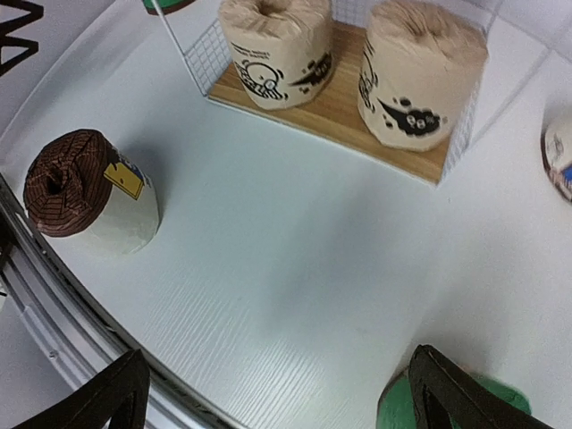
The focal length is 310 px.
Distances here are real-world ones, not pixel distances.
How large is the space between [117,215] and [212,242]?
0.336 ft

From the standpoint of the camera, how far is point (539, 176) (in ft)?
0.935

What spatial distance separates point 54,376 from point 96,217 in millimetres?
249

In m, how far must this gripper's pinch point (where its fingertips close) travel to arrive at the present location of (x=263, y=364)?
0.206

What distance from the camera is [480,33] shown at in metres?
0.197

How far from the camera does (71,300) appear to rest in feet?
1.018

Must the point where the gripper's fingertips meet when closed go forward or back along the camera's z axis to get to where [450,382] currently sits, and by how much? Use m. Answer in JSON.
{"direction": "back", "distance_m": 0.026}

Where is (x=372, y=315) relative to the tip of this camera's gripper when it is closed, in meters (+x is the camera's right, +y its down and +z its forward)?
(0.089, 0.044, 0.182)

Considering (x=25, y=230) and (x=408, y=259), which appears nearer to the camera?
(x=408, y=259)

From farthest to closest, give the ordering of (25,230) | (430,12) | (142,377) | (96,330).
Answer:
(25,230) → (96,330) → (430,12) → (142,377)

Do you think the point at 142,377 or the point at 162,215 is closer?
the point at 142,377

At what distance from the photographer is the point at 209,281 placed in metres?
0.305

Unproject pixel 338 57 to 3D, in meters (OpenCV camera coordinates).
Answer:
(0.074, -0.199, 0.348)

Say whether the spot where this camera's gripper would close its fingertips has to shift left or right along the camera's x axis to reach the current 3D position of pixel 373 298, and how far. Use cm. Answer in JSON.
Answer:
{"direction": "right", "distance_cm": 9.0}

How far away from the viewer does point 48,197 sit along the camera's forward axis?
23.0cm

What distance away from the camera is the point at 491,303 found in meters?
0.259

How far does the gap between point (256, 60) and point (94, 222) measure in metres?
0.207

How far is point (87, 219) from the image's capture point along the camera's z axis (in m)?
0.227

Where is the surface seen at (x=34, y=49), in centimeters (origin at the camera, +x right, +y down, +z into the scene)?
(-34.7, -23.4, 29.2)

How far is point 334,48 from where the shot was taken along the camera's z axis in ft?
1.159

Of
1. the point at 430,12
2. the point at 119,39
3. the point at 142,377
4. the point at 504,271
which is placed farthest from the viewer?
the point at 119,39

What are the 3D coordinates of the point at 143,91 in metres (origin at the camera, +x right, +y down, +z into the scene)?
(-0.198, -0.180, 0.392)

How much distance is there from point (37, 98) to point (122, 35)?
213 mm

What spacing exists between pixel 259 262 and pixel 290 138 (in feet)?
0.460

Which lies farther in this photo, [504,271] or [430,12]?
[504,271]

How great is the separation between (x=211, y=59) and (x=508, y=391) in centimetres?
49.5

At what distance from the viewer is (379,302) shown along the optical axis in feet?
0.912
